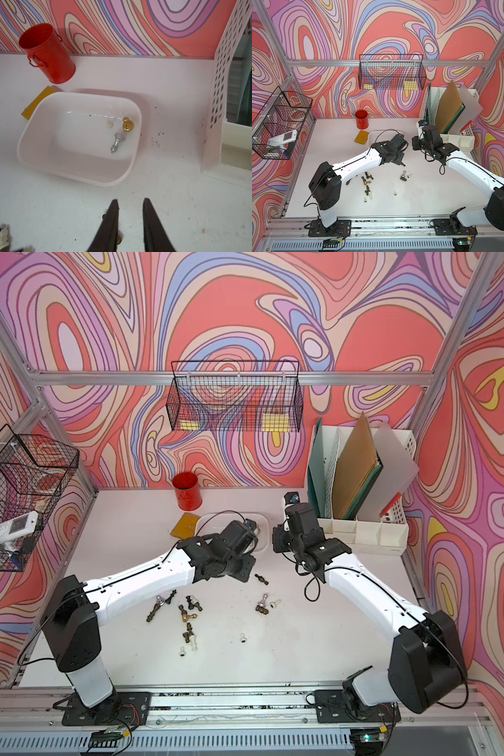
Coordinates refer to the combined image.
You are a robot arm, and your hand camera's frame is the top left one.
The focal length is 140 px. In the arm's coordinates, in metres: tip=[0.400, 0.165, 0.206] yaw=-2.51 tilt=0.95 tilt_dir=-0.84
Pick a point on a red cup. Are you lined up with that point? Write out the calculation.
Red cup: at (47, 54)
Going straight down, the gripper lands at: (145, 205)
Gap right in the image ~ -0.239 m
Gap up in the image ~ 0.321 m
Image right, in the arm's axes = (cos(yaw), sin(yaw)) = (cos(-2.51), sin(-2.51)) = (-0.807, -0.590)
Image up, in the arm's axes = (-sin(yaw), cos(yaw)) = (0.590, -0.807)
Move = gap right * image right + gap up * image up = -0.239 * (-0.807, -0.590) + 0.321 * (0.590, -0.807) = (0.382, -0.118) m
New position = tip + move = (0.400, 0.165) + (0.382, -0.118) = (0.782, 0.047) m
Length of the move = sqrt(0.382**2 + (-0.118)**2) = 0.400 m
Lined up (within 0.02 m)? 0.400 >= 0.02, so no
